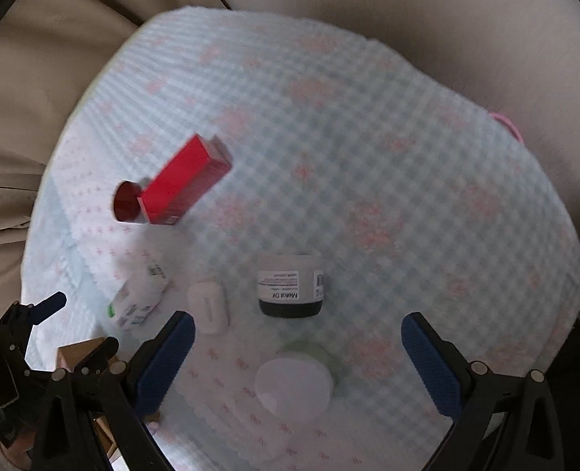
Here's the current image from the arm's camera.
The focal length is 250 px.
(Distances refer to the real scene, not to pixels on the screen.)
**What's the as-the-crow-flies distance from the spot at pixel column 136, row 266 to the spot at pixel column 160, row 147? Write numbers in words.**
Seventeen centimetres.

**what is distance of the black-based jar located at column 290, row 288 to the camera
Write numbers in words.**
Nineteen centimetres.

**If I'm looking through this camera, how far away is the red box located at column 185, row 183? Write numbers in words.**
Twenty-four centimetres.

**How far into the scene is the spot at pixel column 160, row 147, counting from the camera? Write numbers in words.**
Thirty-one centimetres.

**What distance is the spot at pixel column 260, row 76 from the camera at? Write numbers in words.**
Twenty-seven centimetres.

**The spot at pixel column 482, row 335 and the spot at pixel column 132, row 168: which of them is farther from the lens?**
The spot at pixel column 132, row 168.

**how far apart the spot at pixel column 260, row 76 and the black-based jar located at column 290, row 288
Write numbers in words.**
Twenty-six centimetres.

